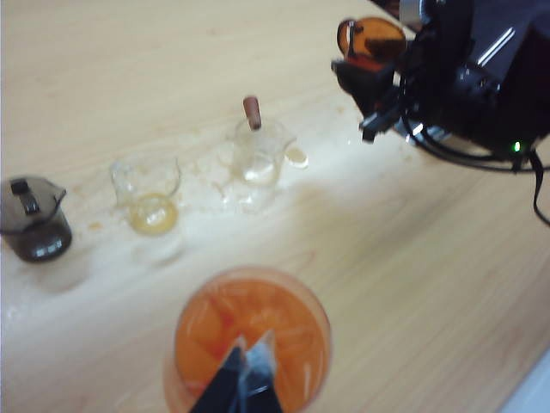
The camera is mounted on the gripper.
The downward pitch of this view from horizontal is 54°.
